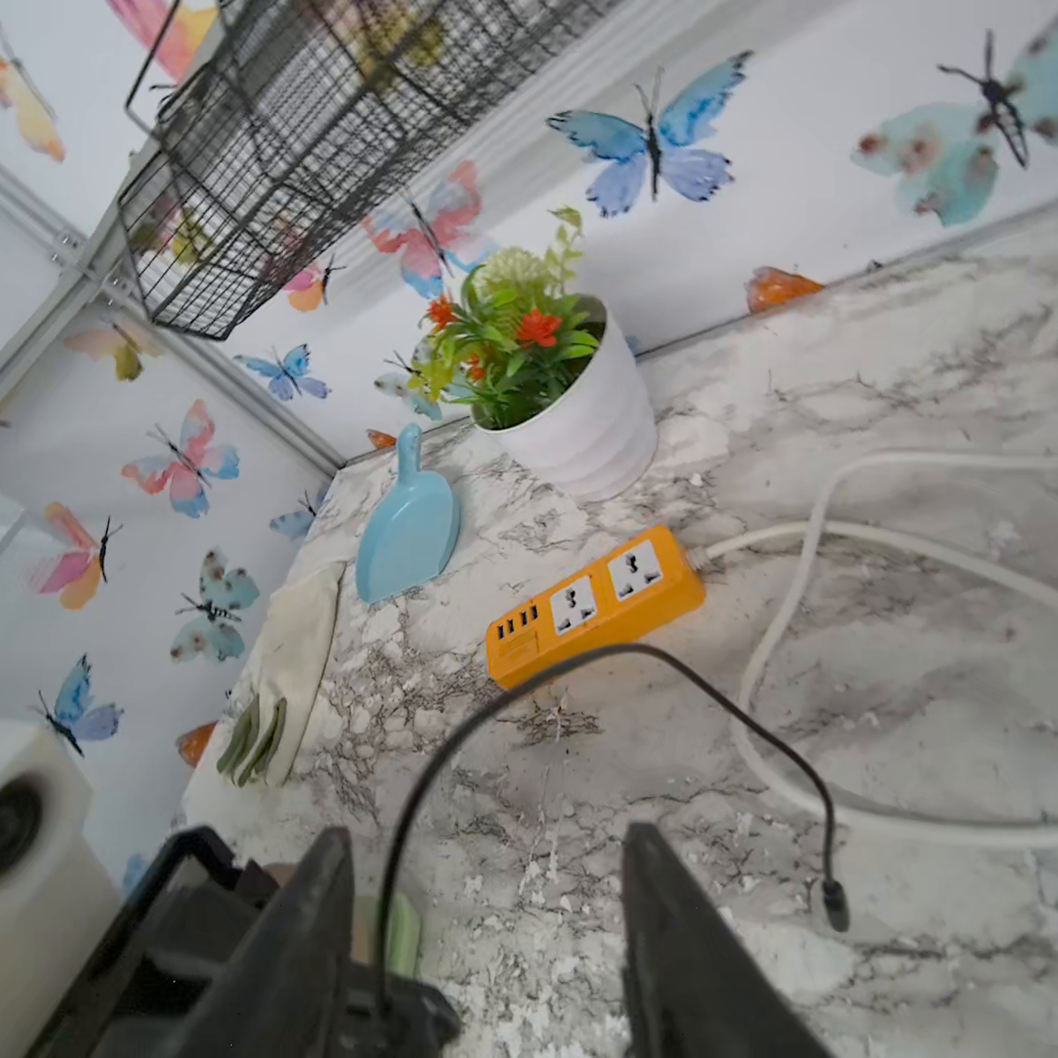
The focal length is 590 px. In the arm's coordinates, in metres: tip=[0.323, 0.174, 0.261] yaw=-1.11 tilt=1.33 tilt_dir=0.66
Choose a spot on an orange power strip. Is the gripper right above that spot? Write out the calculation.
Orange power strip: at (634, 589)
Going straight down, the gripper lands at: (869, 1051)
Offset right in the picture ≈ -0.040 m
Offset up in the picture ≈ 0.218 m
Picture right, in the arm's axes = (cos(yaw), sin(yaw)) = (cos(-1.11), sin(-1.11)) = (0.445, -0.896)
Picture up, in the arm's axes = (-sin(yaw), cos(yaw)) = (0.896, 0.445)
Move = offset right × picture right + offset up × picture up = -0.040 × (0.445, -0.896) + 0.218 × (0.896, 0.445) = (0.178, 0.133) m
Goal = tip + move = (0.323, 0.174) + (0.178, 0.133) = (0.501, 0.307) m
Distance to move = √(0.178² + 0.133²) = 0.222 m
Lined up (within 0.02 m)? 0.222 ≥ 0.02, so no
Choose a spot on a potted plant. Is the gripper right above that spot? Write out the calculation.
Potted plant: at (528, 354)
Going straight down, the gripper lands at: (869, 1051)
Offset right in the picture ≈ -0.036 m
Offset up in the picture ≈ 0.332 m
Picture right, in the arm's axes = (cos(yaw), sin(yaw)) = (cos(-1.11), sin(-1.11)) = (0.445, -0.896)
Picture up, in the arm's axes = (-sin(yaw), cos(yaw)) = (0.896, 0.445)
Move = offset right × picture right + offset up × picture up = -0.036 × (0.445, -0.896) + 0.332 × (0.896, 0.445) = (0.281, 0.180) m
Goal = tip + move = (0.323, 0.174) + (0.281, 0.180) = (0.604, 0.354) m
Distance to move = √(0.281² + 0.180²) = 0.334 m
Lined up (within 0.02 m)? 0.334 ≥ 0.02, so no
